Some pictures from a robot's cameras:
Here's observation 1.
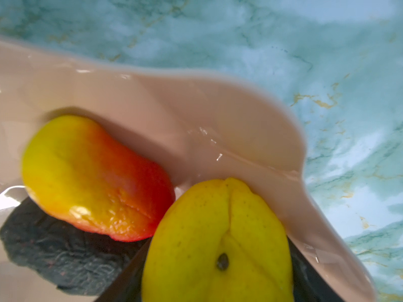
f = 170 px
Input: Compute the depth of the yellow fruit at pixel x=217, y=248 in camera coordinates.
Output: 6.5 cm
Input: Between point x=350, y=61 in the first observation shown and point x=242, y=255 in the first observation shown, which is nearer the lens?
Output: point x=242, y=255 in the first observation shown
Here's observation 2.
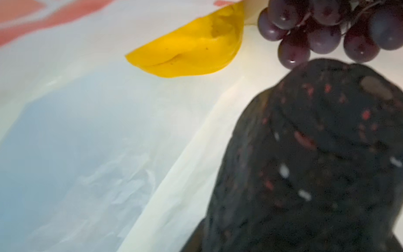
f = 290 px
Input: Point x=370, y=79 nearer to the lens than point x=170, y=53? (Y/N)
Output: Y
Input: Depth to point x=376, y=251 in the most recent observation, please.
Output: 6.9 cm
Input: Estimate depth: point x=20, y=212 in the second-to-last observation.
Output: 9.8 cm
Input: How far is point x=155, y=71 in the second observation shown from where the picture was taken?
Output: 19.3 cm
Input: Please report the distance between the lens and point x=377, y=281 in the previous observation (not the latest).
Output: 17.6 cm
